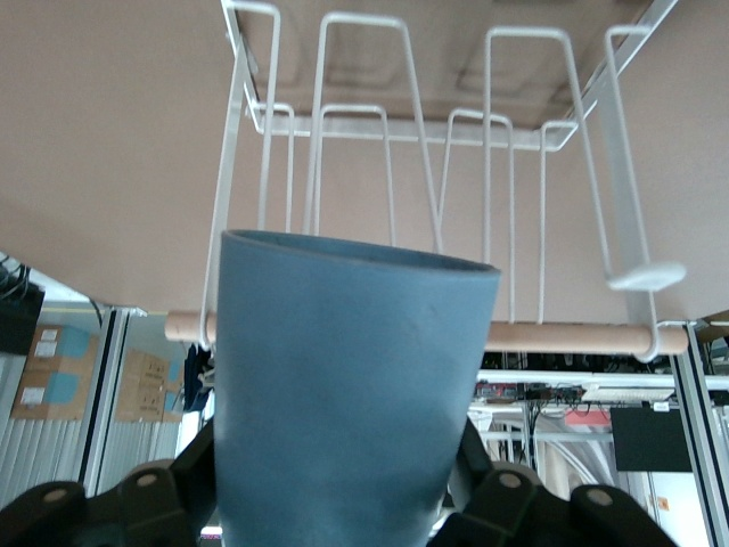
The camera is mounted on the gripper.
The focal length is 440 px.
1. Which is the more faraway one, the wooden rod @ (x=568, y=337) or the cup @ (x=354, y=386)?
The wooden rod, I'd say.
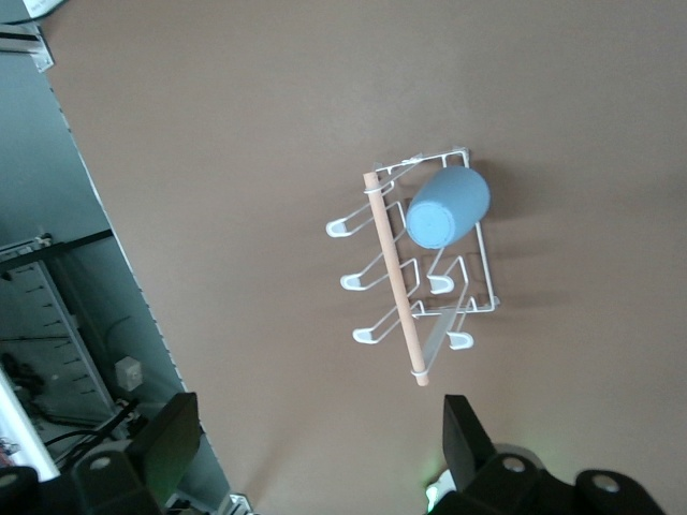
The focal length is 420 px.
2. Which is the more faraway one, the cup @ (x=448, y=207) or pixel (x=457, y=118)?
Pixel (x=457, y=118), I'd say.
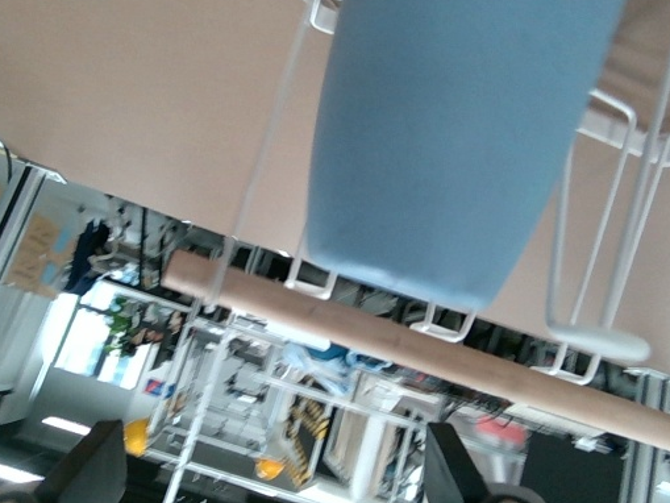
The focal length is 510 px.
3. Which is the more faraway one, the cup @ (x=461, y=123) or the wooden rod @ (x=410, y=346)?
The wooden rod, I'd say.
